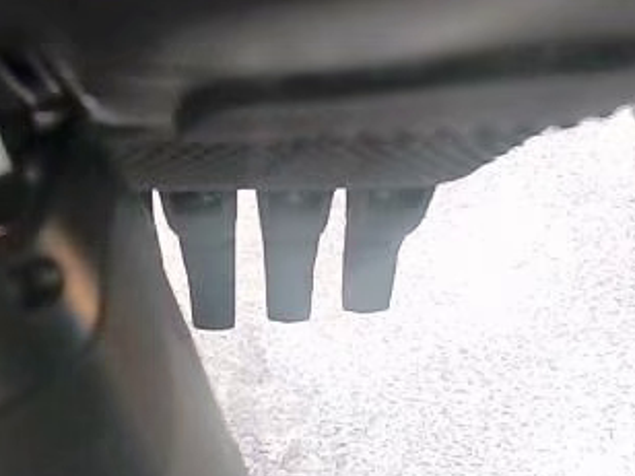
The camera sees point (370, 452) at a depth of 526 mm.
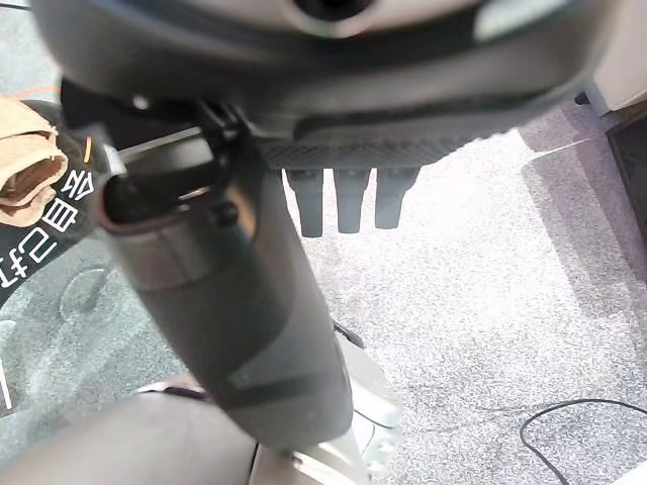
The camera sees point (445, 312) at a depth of 534 mm.
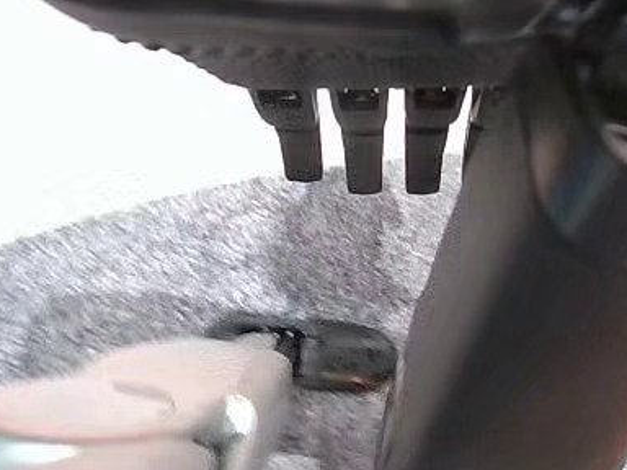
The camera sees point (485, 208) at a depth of 66 mm.
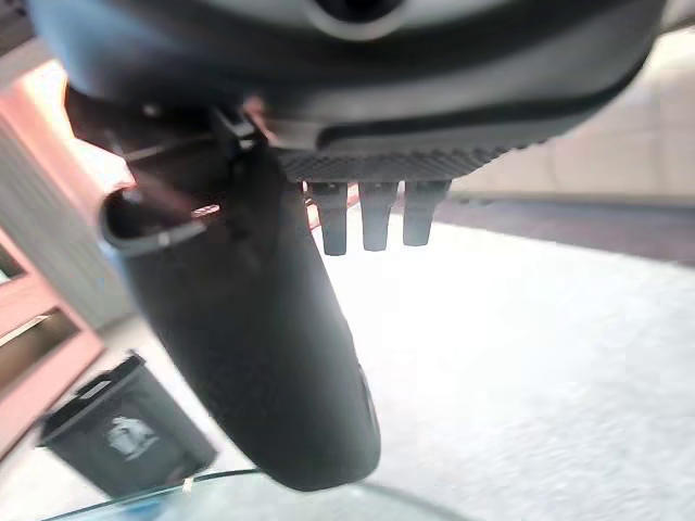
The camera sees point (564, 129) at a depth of 54 mm.
